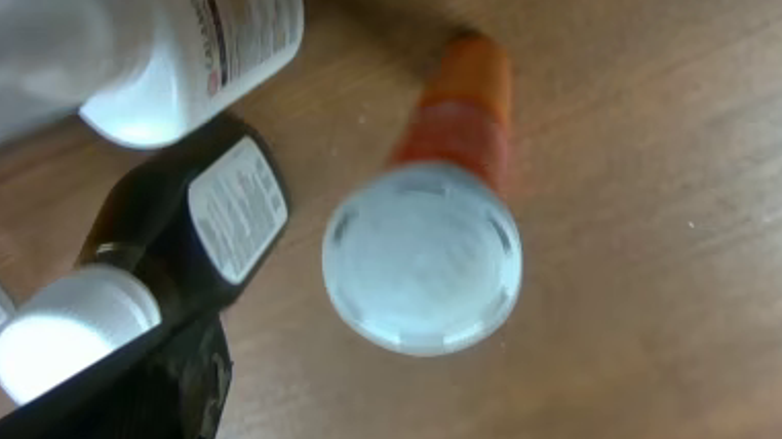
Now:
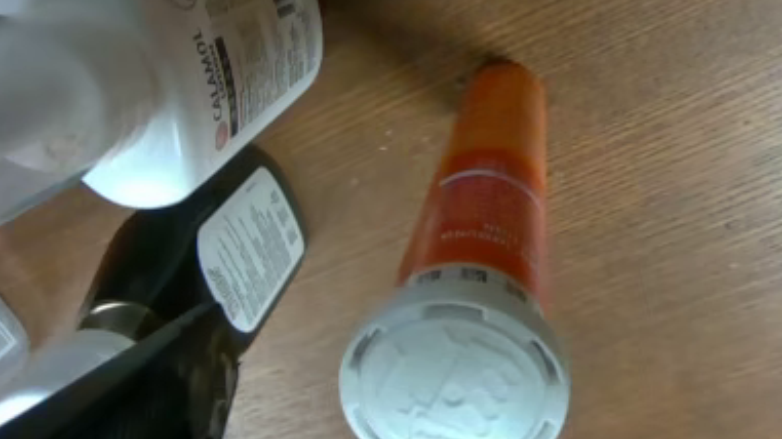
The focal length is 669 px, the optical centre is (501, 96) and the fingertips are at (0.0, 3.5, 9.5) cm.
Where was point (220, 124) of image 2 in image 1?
[212, 72]
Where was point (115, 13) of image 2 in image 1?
out of view
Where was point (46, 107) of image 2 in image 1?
[62, 36]
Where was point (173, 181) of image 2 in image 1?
[168, 121]
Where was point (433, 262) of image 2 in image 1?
[403, 161]
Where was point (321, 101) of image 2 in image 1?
[302, 75]
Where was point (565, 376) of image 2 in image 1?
[517, 250]
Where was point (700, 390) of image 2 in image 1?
[665, 348]
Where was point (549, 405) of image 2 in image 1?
[504, 271]
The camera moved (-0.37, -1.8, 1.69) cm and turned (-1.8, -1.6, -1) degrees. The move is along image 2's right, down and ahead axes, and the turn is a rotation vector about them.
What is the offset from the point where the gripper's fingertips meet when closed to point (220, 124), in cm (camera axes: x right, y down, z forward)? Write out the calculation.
In image 1: (212, 72)
Lens distortion: small
With the camera's turn undone = (212, 72) rotated by (1.8, 1.6, 1) degrees = (234, 46)
Parallax in y = 46 − 124 = -78 px
Pixels from centre = 46 − 96 = -50 px
Depth = (focal length × move down − pixels from centre × move ahead) / parallax = (669 × (-1.8) − (-50) × 1.69) / (-78) = (-1204.2 − (-84.5)) / (-78) = -1119.7 / (-78) = 14.4 cm
Right of the camera = (x − centre x) × depth / focal length = (220 − 501) × 14.4 / 669 = -6.0 cm
Down from the camera = (y − centre y) × depth / focal length = (124 − 96) × 14.4 / 669 = 0.6 cm
Offset = (right, down, depth) − fingertips = (-6.0, 0.6, 14.4) − (0.0, 3.5, 9.5) = (-6.0, -2.9, 4.9) cm
Would closing now pinch that exact spot? no
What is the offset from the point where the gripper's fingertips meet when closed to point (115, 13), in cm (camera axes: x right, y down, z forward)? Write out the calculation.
In image 1: out of view, so can't triangulate
Depth ≈ 12.2 cm
Right of the camera = (x − centre x) × depth / focal length = (115 − 501) × 12.2 / 669 = -7.0 cm
Down from the camera = (y − centre y) × depth / focal length = (13 − 96) × 12.2 / 669 = -1.5 cm
Offset = (right, down, depth) − fingertips = (-7.0, -1.5, 12.2) − (0.0, 3.5, 9.5) = (-7.0, -5.0, 2.7) cm
Would closing now pinch that exact spot? no
